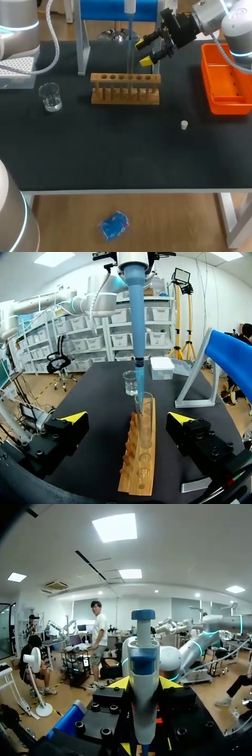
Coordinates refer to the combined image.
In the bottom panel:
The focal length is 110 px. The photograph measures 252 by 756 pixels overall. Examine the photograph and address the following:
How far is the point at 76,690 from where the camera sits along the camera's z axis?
174.6 centimetres

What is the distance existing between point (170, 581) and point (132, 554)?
1956 mm

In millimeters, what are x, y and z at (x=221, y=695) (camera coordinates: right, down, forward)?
(1620, 1166, 1146)

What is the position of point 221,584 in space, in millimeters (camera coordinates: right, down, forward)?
(3009, -1576, 2414)

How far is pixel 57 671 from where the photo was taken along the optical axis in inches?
95.87

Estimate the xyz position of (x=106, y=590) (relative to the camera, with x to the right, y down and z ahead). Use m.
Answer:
(-0.796, -1.550, 4.221)

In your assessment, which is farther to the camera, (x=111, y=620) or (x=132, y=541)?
(x=111, y=620)

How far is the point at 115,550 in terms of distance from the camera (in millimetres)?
1750

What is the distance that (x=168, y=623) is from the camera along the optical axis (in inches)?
102.39

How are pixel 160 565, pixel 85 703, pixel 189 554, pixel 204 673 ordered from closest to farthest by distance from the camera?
pixel 85 703
pixel 189 554
pixel 204 673
pixel 160 565

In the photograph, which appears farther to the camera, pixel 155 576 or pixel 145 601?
pixel 145 601

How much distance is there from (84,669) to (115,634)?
2166 millimetres

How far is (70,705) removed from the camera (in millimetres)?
1303

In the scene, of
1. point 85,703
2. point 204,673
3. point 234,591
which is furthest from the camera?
point 234,591

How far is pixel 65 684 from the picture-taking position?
1888 mm

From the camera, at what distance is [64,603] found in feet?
17.77

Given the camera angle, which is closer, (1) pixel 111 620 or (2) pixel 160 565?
(2) pixel 160 565

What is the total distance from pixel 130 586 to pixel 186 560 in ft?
7.25

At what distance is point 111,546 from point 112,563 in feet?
2.12

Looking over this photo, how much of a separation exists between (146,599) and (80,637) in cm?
374.1

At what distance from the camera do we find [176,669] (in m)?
0.33

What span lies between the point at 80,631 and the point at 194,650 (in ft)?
18.87

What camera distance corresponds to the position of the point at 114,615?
5317mm
